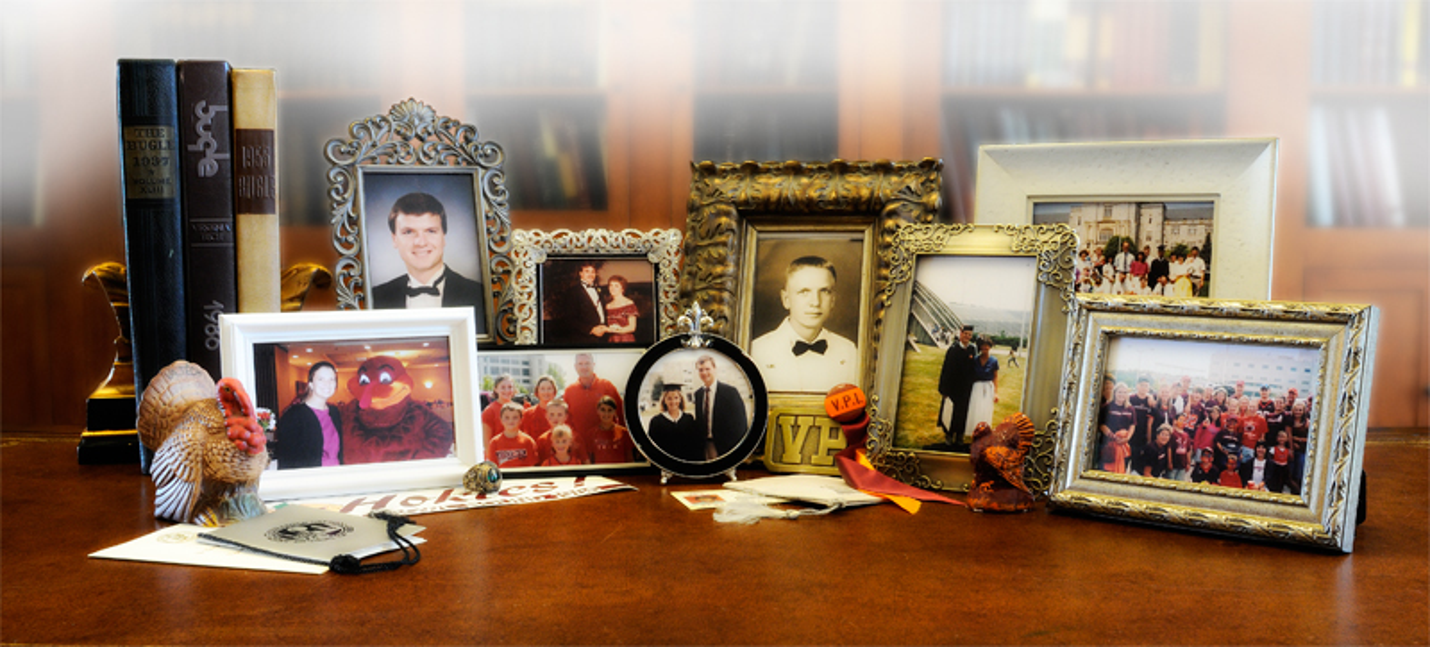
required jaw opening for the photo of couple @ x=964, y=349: 0.094 m
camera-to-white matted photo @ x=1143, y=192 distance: 0.789 m
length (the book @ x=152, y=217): 0.315 m
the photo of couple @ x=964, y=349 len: 0.151 m
